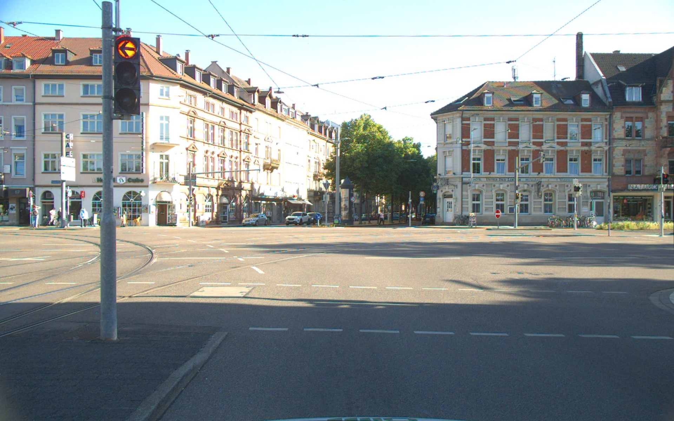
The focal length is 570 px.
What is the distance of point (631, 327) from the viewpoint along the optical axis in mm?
7589

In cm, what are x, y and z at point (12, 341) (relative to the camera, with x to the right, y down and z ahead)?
(-348, 135, 597)

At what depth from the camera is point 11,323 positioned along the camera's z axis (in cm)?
697

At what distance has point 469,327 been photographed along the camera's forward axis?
7.31 meters

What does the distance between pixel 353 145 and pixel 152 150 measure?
2303 centimetres

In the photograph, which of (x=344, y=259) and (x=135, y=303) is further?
(x=344, y=259)

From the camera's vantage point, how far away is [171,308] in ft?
26.5

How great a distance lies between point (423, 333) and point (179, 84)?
5643 cm

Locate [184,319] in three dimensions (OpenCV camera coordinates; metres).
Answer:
(-2.05, 1.38, 7.33)

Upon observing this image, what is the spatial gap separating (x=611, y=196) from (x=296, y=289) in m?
55.8

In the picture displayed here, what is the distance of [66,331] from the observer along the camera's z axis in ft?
21.8

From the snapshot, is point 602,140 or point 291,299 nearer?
point 291,299

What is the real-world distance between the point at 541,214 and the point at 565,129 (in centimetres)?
868

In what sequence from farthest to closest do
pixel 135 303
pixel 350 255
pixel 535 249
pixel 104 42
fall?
1. pixel 535 249
2. pixel 350 255
3. pixel 135 303
4. pixel 104 42

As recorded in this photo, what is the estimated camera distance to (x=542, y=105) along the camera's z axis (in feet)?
191

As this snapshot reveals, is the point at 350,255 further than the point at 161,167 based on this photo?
No

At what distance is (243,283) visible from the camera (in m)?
10.7

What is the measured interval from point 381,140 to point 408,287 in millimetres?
59809

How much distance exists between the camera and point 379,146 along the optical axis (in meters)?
69.7

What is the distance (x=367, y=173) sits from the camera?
70180 mm

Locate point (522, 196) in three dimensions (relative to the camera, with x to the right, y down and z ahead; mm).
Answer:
(16722, -916, 52728)

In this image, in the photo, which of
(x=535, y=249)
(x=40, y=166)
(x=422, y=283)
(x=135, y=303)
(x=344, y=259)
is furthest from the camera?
(x=40, y=166)

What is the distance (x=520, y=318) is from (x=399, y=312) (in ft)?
5.58
